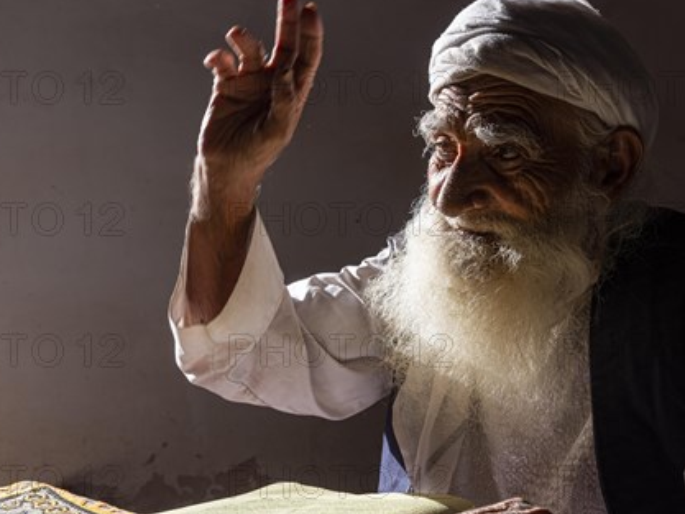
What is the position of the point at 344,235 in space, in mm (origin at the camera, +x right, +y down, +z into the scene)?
(6, -76, 4808)

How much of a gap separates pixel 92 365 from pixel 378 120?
1.32m

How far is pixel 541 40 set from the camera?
8.07 ft

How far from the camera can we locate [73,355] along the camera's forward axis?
4728 mm

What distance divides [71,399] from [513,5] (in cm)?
270

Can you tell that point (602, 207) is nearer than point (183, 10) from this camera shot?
Yes

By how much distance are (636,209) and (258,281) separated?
73 cm

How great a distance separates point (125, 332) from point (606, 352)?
2685 mm

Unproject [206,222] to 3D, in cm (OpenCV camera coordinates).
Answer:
(-26, -7, 256)

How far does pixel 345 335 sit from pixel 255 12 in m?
2.19

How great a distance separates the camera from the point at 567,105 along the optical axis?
8.17 feet

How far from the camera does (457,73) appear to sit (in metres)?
2.51

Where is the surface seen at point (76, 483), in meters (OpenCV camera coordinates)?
(-0.93, 0.79, 4.75)

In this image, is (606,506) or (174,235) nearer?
(606,506)

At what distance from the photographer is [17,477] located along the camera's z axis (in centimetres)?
472

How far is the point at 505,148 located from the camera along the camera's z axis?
2.43 meters

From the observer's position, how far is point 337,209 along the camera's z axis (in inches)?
188

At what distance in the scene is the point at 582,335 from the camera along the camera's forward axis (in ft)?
8.12

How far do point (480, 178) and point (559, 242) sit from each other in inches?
7.3

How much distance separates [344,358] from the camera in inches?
109
